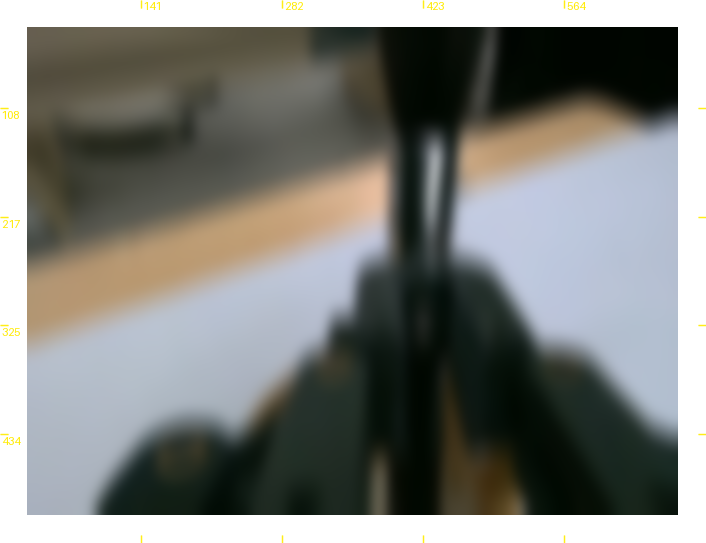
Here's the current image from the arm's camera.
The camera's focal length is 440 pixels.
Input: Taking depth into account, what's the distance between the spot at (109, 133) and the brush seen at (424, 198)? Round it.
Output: 1.8 metres.
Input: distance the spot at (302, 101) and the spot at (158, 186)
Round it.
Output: 0.7 metres.
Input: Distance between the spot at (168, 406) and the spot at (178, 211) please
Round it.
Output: 1.3 metres.
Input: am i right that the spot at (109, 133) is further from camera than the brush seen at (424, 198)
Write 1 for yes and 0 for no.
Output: 1
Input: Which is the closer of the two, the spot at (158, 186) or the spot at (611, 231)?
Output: The spot at (611, 231).
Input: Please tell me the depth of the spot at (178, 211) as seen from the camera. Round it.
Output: 1.4 metres.
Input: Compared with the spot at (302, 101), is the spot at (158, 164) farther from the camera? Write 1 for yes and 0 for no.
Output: 0
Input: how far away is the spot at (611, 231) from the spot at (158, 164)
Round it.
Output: 1.6 metres.
